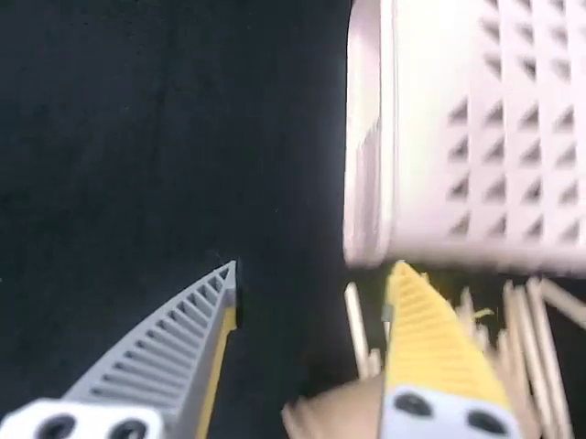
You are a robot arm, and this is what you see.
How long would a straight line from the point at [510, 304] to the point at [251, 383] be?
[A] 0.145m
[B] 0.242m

[A]

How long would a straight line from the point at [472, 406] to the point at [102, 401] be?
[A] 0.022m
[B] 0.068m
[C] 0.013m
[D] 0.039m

[B]

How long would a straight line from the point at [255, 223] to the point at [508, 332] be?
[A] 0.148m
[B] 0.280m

[A]

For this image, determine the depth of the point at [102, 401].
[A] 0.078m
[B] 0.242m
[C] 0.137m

[A]

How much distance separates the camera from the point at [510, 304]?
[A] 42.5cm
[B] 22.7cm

[B]

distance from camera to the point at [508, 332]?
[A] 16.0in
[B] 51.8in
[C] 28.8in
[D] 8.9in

[D]

